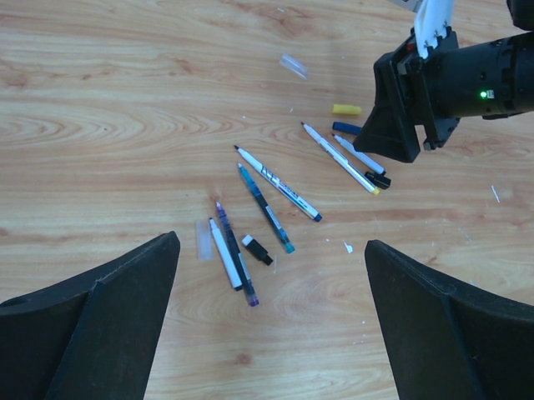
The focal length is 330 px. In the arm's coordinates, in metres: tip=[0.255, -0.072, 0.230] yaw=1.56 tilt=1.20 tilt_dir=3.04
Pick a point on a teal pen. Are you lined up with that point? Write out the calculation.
Teal pen: pixel (247, 178)
Going straight down, the gripper lands at: (226, 280)
Offset right in the image ≈ 0.015 m
Offset up in the image ≈ 0.115 m
Image right, in the arm's axes = (cos(yaw), sin(yaw)) = (cos(1.56), sin(1.56)) = (0.011, 1.000)
Image up, in the arm's axes = (-sin(yaw), cos(yaw)) = (-1.000, 0.011)
Move = offset right × image right + offset up × image up = 0.015 × (0.011, 1.000) + 0.115 × (-1.000, 0.011) = (-0.115, 0.016) m
Target = tip + move = (0.255, -0.072) + (-0.115, 0.016) = (0.140, -0.056) m
Length of the move = √((-0.115)² + 0.016²) = 0.116 m
Lined up (within 0.02 m)? 0.116 ≥ 0.02, so no
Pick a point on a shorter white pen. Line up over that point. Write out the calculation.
Shorter white pen: pixel (218, 237)
Going straight down, the gripper lands at: (226, 280)
Offset right in the image ≈ -0.013 m
Offset up in the image ≈ 0.045 m
Image right, in the arm's axes = (cos(yaw), sin(yaw)) = (cos(1.56), sin(1.56)) = (0.011, 1.000)
Image up, in the arm's axes = (-sin(yaw), cos(yaw)) = (-1.000, 0.011)
Move = offset right × image right + offset up × image up = -0.013 × (0.011, 1.000) + 0.045 × (-1.000, 0.011) = (-0.045, -0.013) m
Target = tip + move = (0.255, -0.072) + (-0.045, -0.013) = (0.210, -0.085) m
Length of the move = √((-0.045)² + (-0.013)²) = 0.047 m
Already lined up (within 0.02 m)? 0.047 ≥ 0.02, so no
